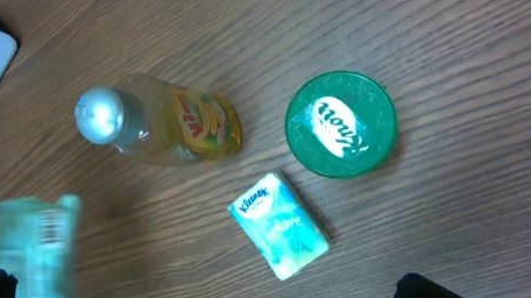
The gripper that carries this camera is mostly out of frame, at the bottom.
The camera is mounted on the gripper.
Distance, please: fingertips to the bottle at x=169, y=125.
5.8 in
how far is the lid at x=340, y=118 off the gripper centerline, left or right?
right by 2.9 in
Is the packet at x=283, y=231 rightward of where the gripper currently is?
yes
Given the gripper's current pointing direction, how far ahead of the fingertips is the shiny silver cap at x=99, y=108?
4.6 in
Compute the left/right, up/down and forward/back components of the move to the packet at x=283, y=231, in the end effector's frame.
right by 2.1 in, down by 4.2 in and forward by 6.8 in
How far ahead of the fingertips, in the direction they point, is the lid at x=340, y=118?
5.5 in
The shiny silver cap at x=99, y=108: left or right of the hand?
left
